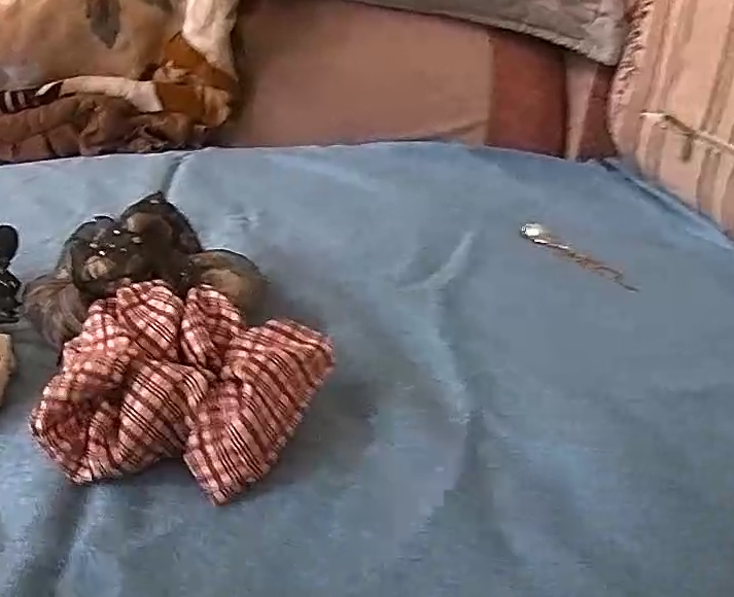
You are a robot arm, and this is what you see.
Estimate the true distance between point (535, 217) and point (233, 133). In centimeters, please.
About 29.6 cm

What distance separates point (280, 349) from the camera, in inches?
About 7.9 in

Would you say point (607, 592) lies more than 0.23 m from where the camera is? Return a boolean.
False

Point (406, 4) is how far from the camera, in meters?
About 0.581 m

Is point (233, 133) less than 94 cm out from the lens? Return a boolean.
True

